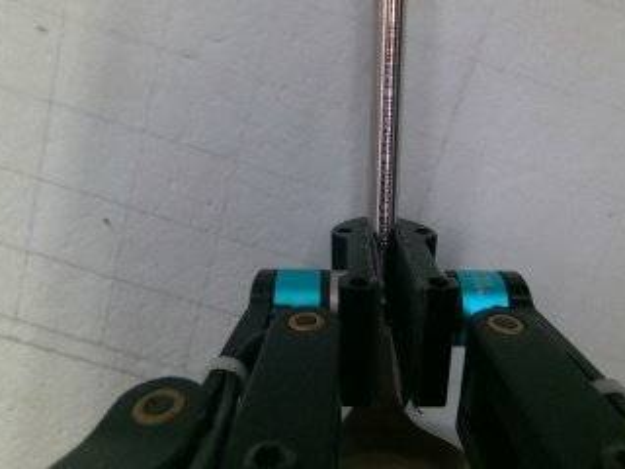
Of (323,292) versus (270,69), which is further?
(270,69)

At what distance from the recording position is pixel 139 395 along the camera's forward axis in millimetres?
59

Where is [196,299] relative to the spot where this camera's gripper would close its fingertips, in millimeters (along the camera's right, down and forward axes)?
(-48, 10, 3)

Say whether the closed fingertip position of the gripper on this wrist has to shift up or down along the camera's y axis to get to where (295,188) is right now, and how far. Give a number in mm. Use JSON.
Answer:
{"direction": "up", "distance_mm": 19}

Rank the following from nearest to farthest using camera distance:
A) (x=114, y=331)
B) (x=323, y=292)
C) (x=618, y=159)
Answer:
(x=323, y=292)
(x=618, y=159)
(x=114, y=331)

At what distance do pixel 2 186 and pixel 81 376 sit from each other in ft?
0.182

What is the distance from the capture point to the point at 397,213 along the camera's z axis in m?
0.100

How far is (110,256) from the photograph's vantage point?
0.115m

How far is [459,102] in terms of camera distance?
0.327 ft

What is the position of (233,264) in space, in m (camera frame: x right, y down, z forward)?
(-0.021, 0.008, 0.113)

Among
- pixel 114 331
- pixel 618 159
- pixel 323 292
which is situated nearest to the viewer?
pixel 323 292

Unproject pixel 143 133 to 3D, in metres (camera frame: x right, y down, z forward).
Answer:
(-0.042, -0.025, 0.108)

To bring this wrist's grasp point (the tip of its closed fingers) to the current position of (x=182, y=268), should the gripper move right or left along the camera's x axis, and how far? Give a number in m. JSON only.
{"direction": "left", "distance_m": 0.051}

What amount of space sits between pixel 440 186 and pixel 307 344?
6.0 centimetres

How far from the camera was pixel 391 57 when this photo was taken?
0.316 feet

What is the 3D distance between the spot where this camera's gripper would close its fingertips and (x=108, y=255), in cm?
7.0

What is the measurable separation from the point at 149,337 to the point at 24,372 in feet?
0.128

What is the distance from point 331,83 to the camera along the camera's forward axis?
10.1cm

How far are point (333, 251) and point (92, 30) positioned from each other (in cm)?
7.8

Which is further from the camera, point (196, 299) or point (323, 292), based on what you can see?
point (196, 299)

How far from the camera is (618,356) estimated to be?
0.109m

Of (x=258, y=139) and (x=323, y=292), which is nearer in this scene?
(x=323, y=292)

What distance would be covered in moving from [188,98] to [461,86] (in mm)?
66

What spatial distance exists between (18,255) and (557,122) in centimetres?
14.3

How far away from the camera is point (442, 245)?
0.107 metres

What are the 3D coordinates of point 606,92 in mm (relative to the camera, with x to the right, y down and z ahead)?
(70, -34, 96)

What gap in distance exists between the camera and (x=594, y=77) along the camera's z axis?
0.096m
